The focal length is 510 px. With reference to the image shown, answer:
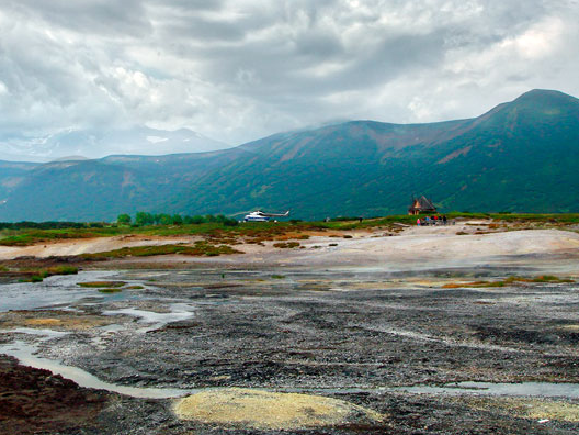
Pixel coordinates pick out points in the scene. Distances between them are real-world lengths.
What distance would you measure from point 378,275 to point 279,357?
111ft

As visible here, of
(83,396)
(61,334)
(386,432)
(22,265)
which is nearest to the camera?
(386,432)

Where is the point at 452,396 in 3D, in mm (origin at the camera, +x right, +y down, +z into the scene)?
(4201, 4598, 13447)

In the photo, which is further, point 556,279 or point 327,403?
point 556,279

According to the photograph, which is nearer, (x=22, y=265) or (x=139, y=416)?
(x=139, y=416)

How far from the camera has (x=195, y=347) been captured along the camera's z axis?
64.5 ft

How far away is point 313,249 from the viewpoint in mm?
77556

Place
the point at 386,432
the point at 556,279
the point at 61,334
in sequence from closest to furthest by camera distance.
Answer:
1. the point at 386,432
2. the point at 61,334
3. the point at 556,279

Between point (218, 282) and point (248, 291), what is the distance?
8489mm

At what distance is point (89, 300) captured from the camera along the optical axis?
35.8m

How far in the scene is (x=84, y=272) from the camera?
62.1 metres

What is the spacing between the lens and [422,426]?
11.1 meters

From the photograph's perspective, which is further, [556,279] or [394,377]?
[556,279]

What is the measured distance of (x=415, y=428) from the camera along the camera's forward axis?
36.0ft

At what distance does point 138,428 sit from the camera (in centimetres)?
1113

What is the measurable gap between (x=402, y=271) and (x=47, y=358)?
4016 centimetres

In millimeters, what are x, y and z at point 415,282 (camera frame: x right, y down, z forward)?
(10237, 5325, 42154)

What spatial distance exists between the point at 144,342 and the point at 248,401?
30.8ft

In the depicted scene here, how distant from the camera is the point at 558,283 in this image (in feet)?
122

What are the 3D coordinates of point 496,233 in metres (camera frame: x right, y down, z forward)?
(31.17, 2.41, 77.77)

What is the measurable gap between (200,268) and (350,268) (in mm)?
18868

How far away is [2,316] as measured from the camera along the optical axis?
92.2 feet

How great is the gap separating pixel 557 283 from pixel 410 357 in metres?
24.8
